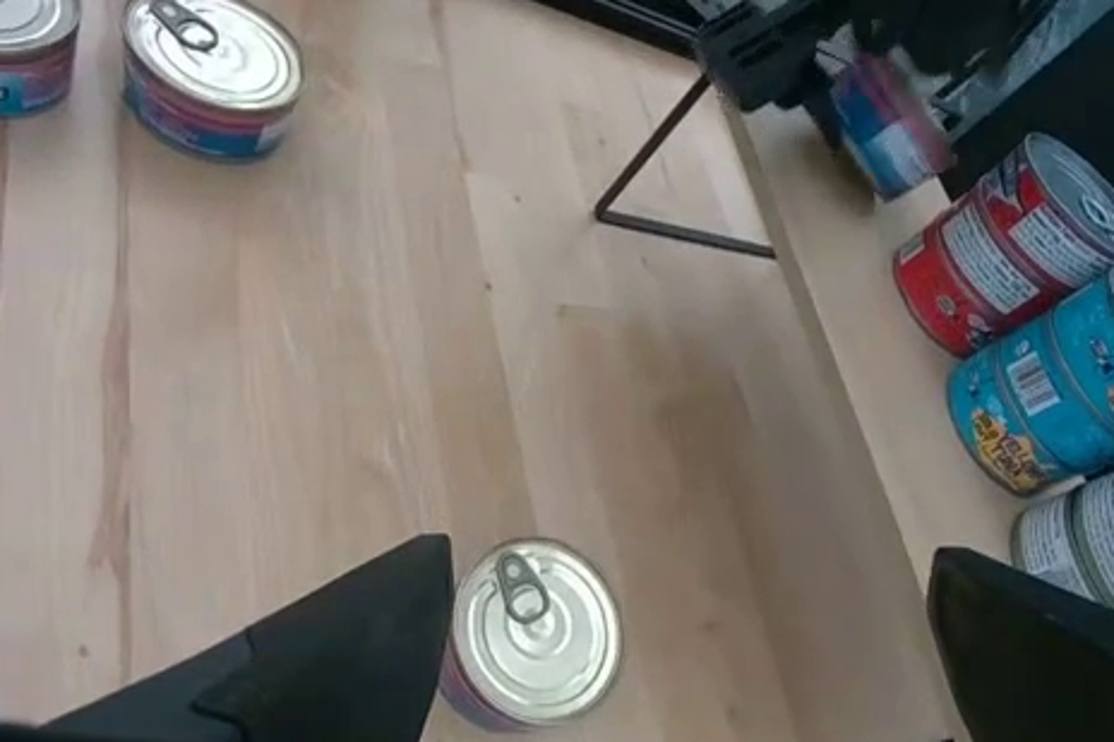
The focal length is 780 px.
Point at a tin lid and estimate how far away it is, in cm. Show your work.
Pixel: (222, 51)
Edge pixels: (138, 56), (298, 56)
Size in the image = 298 - 138 = 160 px
Real size ≈ 7.9 cm
Distance from the camera = focal length × real size / size in the image = 780 × 7.9 / 160 = 38.5 cm
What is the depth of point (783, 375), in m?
0.60
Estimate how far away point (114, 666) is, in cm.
29.3
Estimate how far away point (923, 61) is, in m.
0.39
